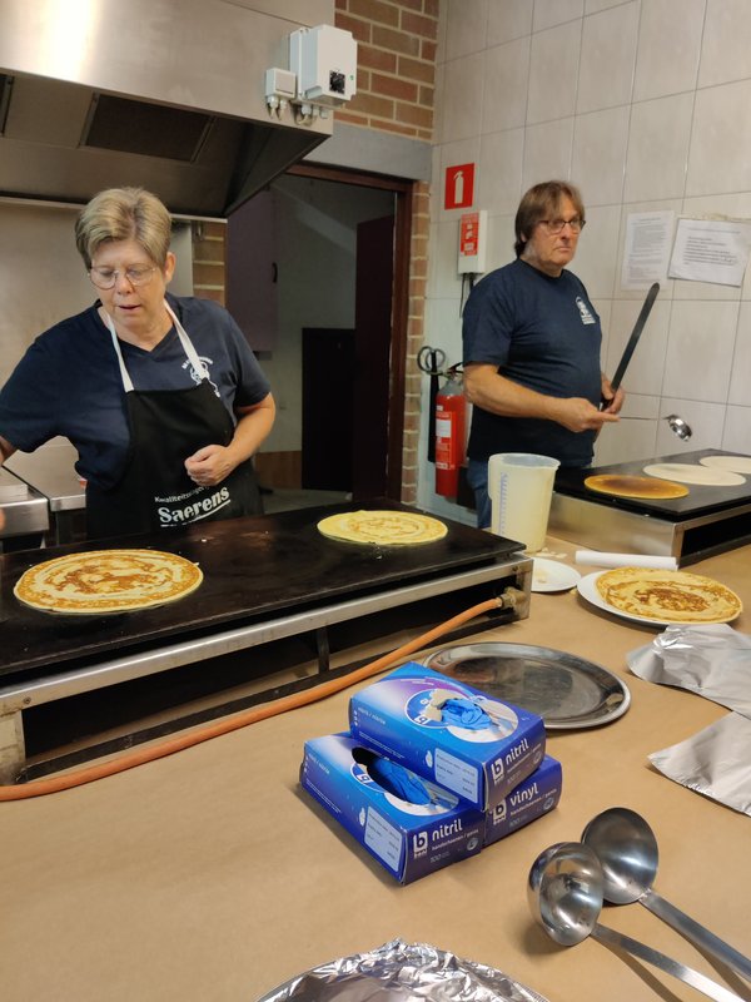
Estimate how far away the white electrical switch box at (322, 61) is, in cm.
168.3
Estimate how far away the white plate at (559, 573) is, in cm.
143.2
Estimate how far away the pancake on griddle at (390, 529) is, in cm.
127.3
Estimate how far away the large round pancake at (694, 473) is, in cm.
191.8
